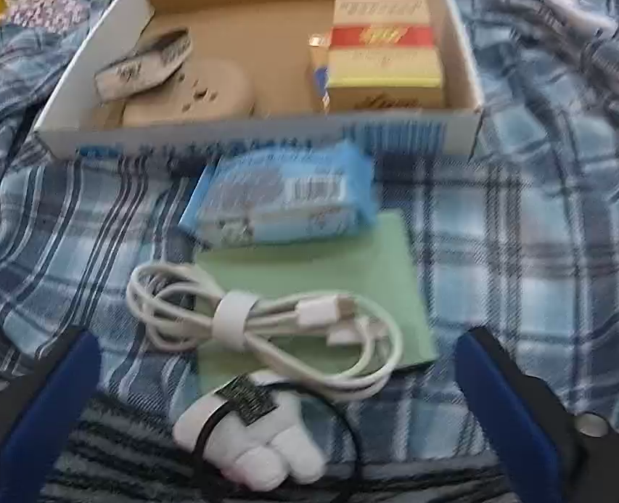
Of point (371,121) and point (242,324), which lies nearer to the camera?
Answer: point (242,324)
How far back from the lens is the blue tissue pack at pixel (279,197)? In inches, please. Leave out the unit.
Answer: 7.1
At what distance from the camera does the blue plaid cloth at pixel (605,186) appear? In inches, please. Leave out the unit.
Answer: 7.8
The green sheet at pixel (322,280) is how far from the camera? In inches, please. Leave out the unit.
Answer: 7.4
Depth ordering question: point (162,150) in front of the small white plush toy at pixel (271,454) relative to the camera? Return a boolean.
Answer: False
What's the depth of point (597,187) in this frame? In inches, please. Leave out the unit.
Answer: 7.7
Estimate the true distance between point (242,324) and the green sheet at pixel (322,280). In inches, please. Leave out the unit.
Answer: 1.6
